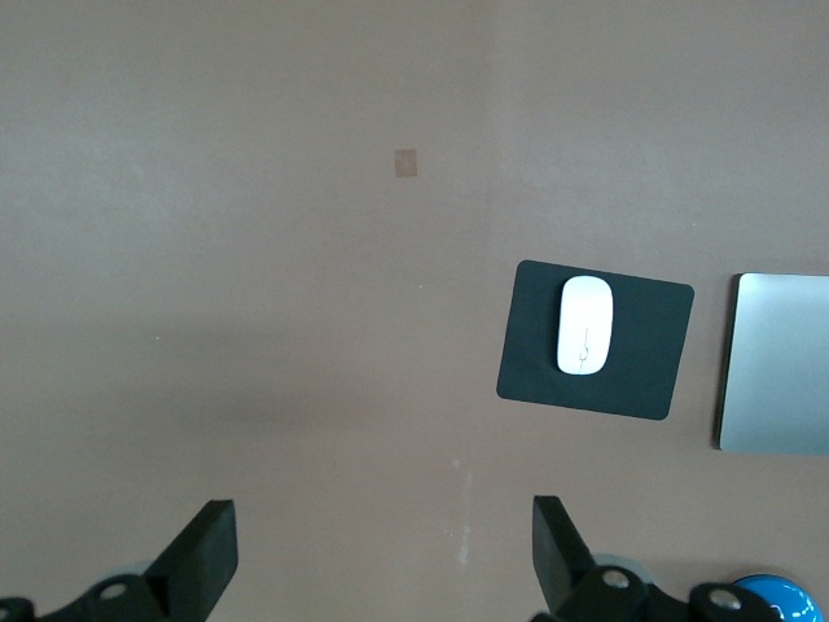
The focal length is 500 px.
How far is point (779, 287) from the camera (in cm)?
56.7
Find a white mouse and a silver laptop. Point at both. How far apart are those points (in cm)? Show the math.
White mouse: pixel (584, 325), depth ≈ 55.8 cm
Silver laptop: pixel (777, 364), depth ≈ 57.8 cm
Gap across the image ≈ 23.7 cm
Depth gap = 57.8 − 55.8 = 2.0 cm
Straight-line distance = √(gap across the image² + depth gap²) = √(23.7² + 2.0²) = 23.8 cm
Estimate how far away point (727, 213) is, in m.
0.561
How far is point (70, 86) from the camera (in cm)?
54.2
